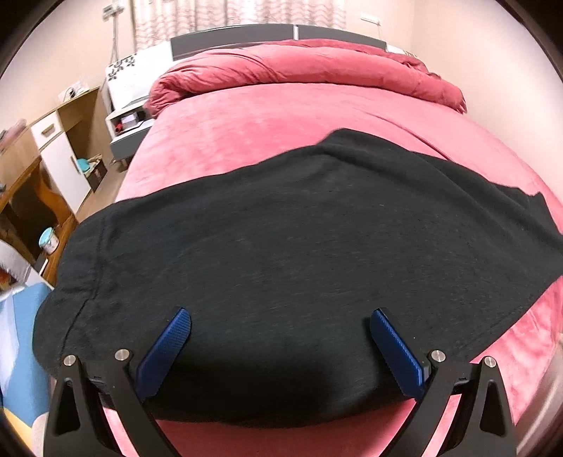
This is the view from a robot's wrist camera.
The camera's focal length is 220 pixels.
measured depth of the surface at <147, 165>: 12.1 inches
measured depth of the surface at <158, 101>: 23.5 inches
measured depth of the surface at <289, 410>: 3.7 inches
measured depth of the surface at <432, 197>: 7.7 inches
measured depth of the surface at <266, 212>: 7.1 inches
